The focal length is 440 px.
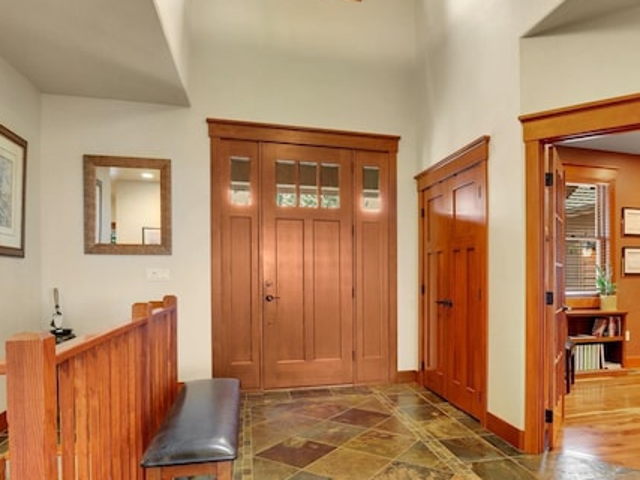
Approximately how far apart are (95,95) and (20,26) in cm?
113

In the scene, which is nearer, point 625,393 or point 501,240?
point 501,240

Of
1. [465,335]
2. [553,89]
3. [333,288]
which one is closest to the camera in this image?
[553,89]

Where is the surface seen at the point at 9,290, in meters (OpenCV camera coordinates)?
(-2.33, 0.40, 3.72)

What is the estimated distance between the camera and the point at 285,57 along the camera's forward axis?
4677mm

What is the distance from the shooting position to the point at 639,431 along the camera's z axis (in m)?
3.01

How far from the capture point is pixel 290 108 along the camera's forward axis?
464cm

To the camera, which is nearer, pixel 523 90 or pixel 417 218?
pixel 523 90

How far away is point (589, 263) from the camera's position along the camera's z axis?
5.21 meters

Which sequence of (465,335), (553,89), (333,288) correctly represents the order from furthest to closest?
1. (333,288)
2. (465,335)
3. (553,89)

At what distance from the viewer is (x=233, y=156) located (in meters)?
4.57

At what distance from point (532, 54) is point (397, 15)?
7.84 ft

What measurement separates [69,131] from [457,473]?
4.26 metres

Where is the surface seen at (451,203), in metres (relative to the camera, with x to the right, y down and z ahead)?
(1.20, -0.33, 3.92)

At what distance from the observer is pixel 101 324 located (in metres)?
4.29

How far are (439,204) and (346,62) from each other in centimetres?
184

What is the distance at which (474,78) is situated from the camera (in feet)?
11.6

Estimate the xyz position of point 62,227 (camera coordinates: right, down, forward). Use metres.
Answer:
(-2.26, -0.10, 4.32)

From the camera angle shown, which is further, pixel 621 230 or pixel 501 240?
pixel 621 230

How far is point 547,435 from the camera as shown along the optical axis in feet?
9.19

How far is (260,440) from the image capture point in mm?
3224

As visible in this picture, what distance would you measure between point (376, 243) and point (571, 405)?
2.43 m

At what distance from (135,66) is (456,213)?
2821mm
